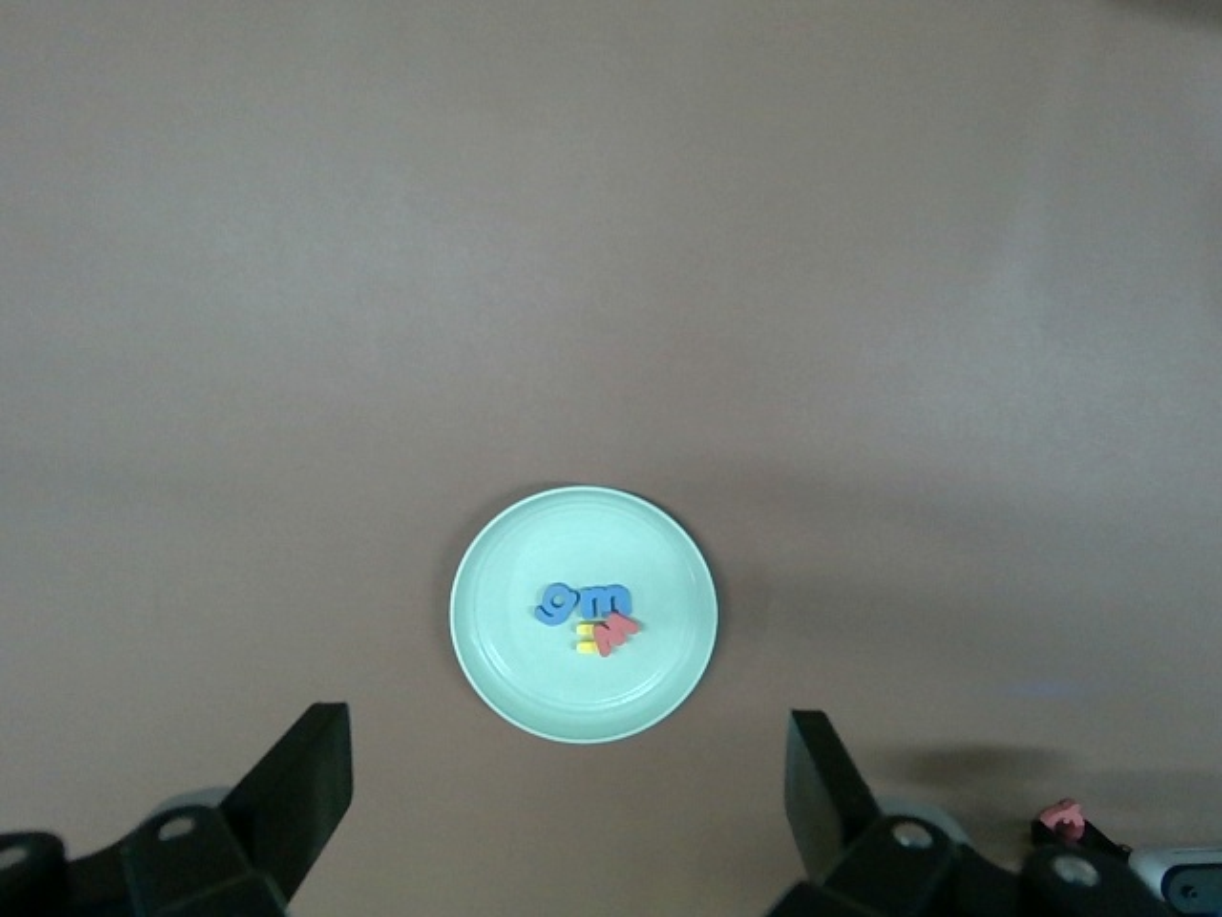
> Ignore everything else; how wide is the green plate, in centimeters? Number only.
19.9
